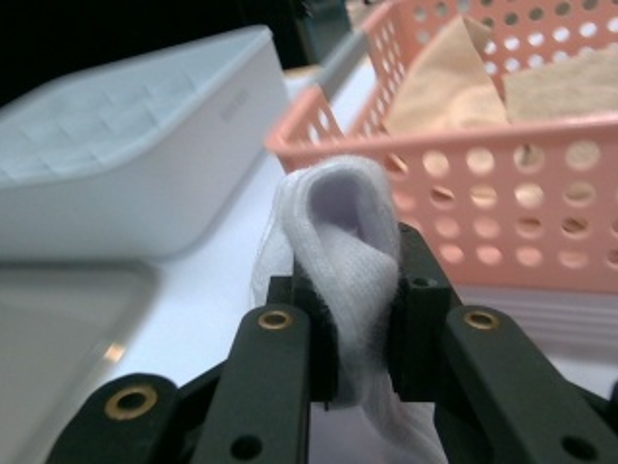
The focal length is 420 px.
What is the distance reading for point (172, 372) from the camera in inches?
8.19

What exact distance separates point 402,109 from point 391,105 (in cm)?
1.5

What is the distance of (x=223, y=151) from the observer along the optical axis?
30.2 cm

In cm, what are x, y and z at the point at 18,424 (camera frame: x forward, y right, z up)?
(21.0, -14.4, -9.5)

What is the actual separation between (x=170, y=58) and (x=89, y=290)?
0.904ft

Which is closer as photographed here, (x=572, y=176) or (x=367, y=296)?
(x=367, y=296)

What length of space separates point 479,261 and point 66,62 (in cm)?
138.3

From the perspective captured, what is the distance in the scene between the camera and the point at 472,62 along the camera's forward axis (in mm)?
271

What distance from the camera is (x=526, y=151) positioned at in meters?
0.136

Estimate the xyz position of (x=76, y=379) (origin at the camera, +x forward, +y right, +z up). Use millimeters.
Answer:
(221, -122, -77)

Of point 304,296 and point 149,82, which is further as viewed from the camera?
point 149,82

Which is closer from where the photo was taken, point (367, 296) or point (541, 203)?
point (367, 296)

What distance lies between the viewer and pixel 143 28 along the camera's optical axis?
1378 millimetres

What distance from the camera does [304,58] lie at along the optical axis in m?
1.554

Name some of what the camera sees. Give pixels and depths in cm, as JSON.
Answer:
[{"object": "white sock", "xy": [346, 240], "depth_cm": 8.5}, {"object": "pink basket", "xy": [530, 145], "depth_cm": 13.2}]

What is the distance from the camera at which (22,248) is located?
0.326m

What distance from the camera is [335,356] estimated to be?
0.081 meters

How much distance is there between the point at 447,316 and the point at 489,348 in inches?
0.47
